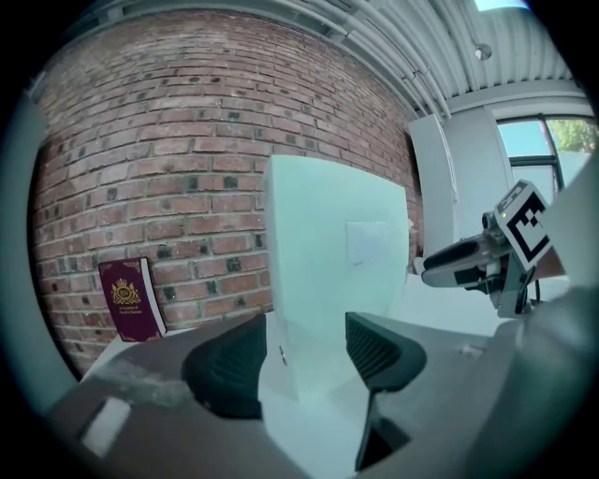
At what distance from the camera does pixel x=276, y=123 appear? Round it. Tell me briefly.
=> Depth: 40 cm.
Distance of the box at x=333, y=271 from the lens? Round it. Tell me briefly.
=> Close to 14 cm.
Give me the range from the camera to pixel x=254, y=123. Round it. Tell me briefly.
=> It's about 37 cm away.
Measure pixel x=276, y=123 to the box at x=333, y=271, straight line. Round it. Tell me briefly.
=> Somewhere around 53 cm.
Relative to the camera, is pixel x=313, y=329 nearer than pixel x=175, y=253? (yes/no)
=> Yes.
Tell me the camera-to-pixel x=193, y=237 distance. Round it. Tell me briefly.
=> It's roughly 32 cm from the lens.
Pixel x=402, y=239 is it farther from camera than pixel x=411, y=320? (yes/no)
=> No.
